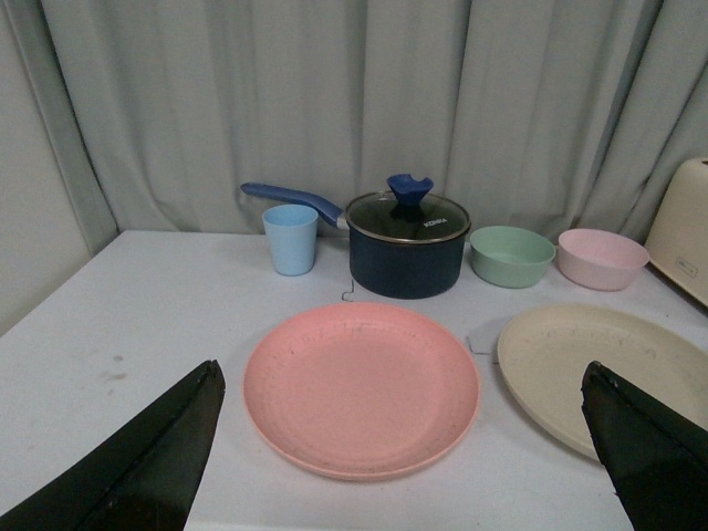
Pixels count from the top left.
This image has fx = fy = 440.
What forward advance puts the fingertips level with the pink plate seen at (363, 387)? 247 millimetres.
